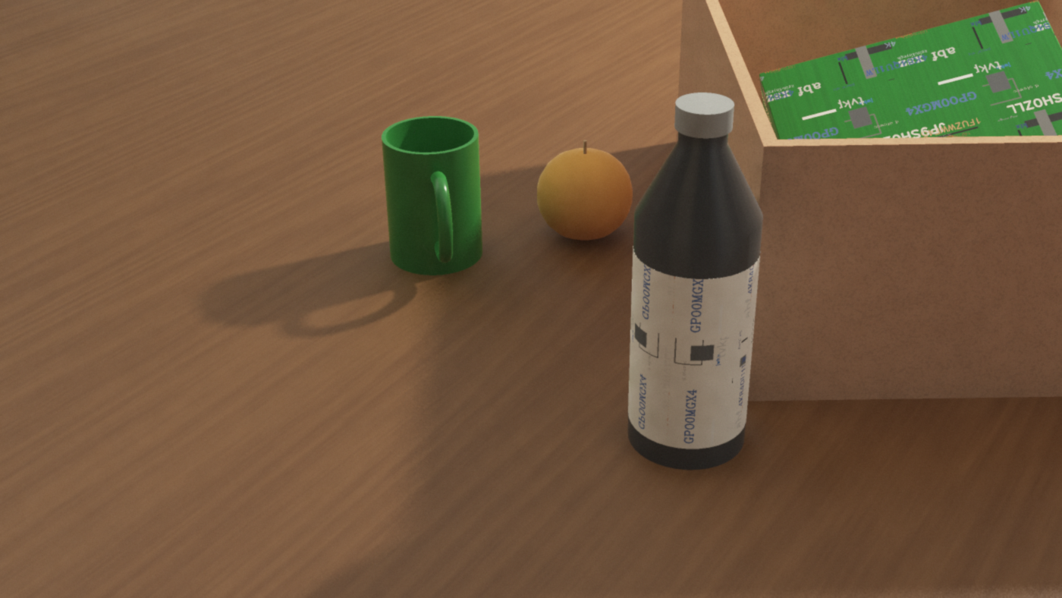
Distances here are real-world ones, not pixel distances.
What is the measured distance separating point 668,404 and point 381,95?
24.58 inches

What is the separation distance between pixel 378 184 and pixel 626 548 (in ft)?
1.600

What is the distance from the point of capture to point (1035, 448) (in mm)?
765

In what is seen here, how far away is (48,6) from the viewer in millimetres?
1515

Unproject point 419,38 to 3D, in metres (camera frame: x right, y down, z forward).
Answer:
(-0.118, -0.277, 1.403)

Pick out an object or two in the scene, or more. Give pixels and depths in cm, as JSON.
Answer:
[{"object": "mug", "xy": [433, 194], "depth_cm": 92.1}]

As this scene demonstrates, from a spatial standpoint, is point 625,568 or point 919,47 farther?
point 919,47

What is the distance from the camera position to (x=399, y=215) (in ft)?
3.081

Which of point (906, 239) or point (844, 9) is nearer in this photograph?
point (906, 239)

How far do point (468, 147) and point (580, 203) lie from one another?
0.313 ft

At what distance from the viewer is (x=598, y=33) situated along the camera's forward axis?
4.621 ft

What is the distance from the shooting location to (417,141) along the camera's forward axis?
0.969 meters

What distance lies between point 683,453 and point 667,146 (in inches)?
18.11

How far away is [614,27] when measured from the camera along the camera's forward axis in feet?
4.675

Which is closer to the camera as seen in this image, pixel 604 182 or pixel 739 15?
pixel 604 182

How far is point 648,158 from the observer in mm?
1126

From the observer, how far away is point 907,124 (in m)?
0.903

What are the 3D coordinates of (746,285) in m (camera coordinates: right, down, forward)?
(0.115, -0.007, 0.703)
